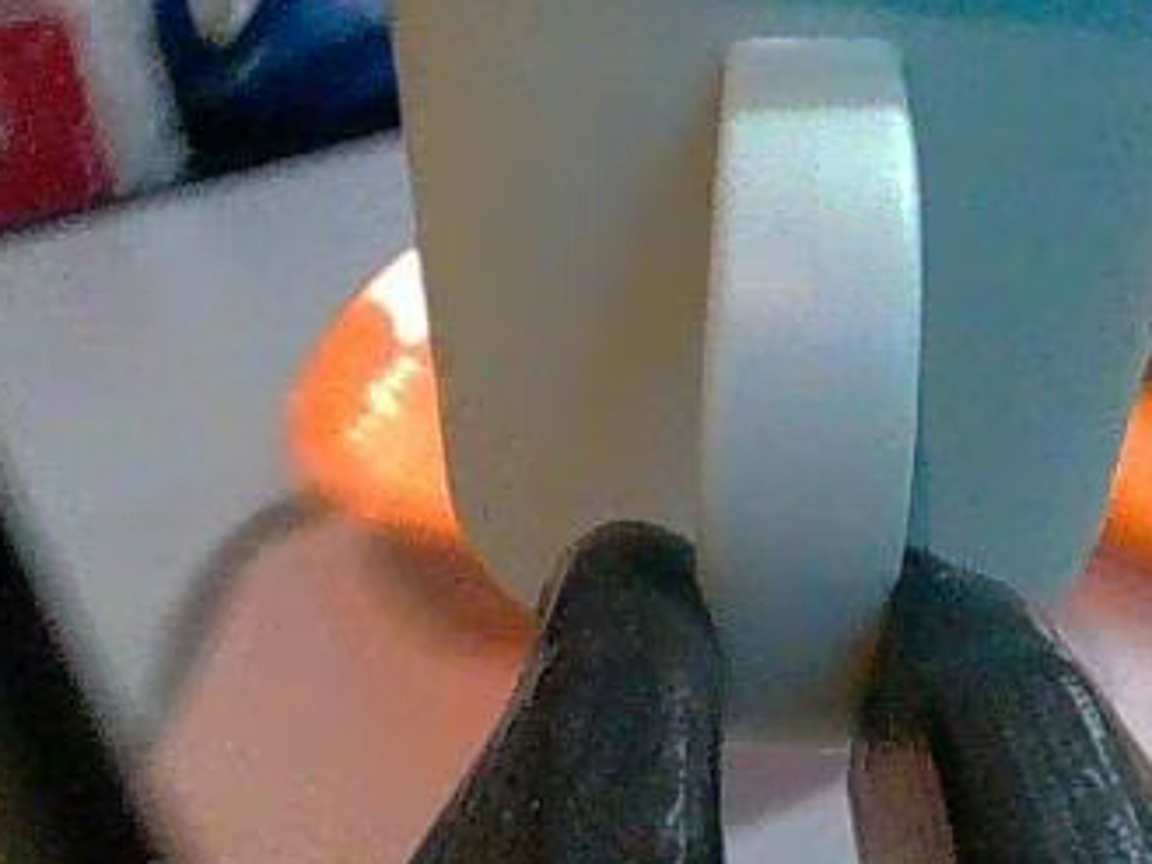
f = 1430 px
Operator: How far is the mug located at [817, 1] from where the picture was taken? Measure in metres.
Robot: 0.099 metres
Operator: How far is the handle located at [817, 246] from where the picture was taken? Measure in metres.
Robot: 0.086 metres
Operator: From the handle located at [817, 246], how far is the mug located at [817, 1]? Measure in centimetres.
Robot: 2.4 centimetres
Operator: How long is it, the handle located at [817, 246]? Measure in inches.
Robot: 1.9 inches
